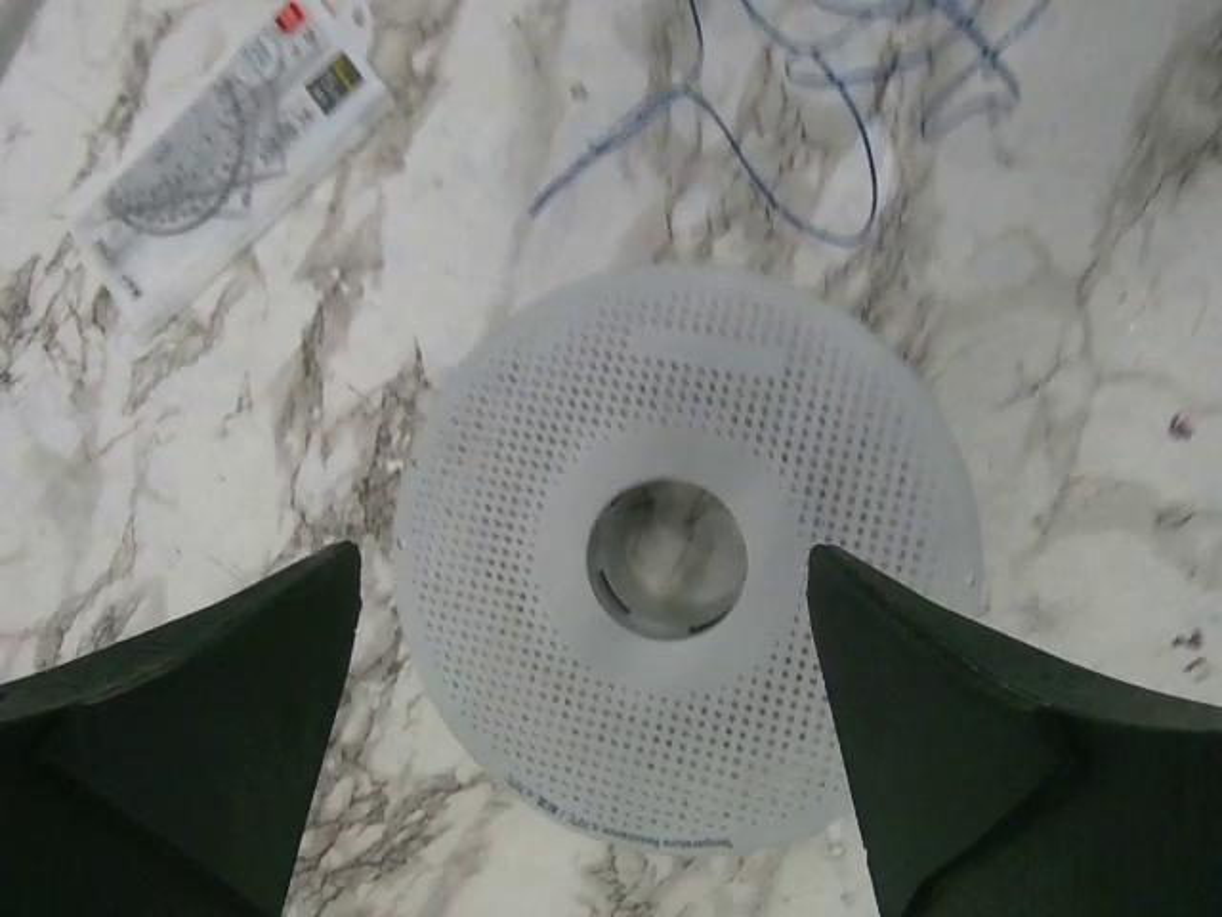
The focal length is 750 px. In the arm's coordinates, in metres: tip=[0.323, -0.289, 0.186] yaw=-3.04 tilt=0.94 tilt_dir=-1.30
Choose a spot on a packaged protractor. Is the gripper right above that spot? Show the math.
Packaged protractor: at (298, 96)
Where the gripper would land: (693, 530)
Offset right in the picture ≈ -0.184 m
Offset up in the picture ≈ 0.205 m
Picture right, in the arm's axes = (cos(yaw), sin(yaw)) = (cos(-3.04), sin(-3.04)) = (-0.995, -0.101)
Picture up, in the arm's axes = (-sin(yaw), cos(yaw)) = (0.101, -0.995)
Move = offset right * picture right + offset up * picture up = -0.184 * (-0.995, -0.101) + 0.205 * (0.101, -0.995) = (0.204, -0.185) m
Goal = tip + move = (0.323, -0.289) + (0.204, -0.185) = (0.527, -0.474) m
Length of the move = sqrt(0.204^2 + (-0.185)^2) = 0.275 m
Lined up (within 0.02 m)? 0.275 >= 0.02, so no
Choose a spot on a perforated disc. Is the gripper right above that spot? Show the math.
Perforated disc: at (722, 383)
Where the gripper would land: (693, 530)
Offset right in the picture ≈ 0.018 m
Offset up in the picture ≈ 0.051 m
Picture right, in the arm's axes = (cos(yaw), sin(yaw)) = (cos(-3.04), sin(-3.04)) = (-0.995, -0.101)
Picture up, in the arm's axes = (-sin(yaw), cos(yaw)) = (0.101, -0.995)
Move = offset right * picture right + offset up * picture up = 0.018 * (-0.995, -0.101) + 0.051 * (0.101, -0.995) = (-0.013, -0.053) m
Goal = tip + move = (0.323, -0.289) + (-0.013, -0.053) = (0.310, -0.342) m
Length of the move = sqrt((-0.013)^2 + (-0.053)^2) = 0.055 m
Lined up (within 0.02 m)? 0.055 >= 0.02, so no
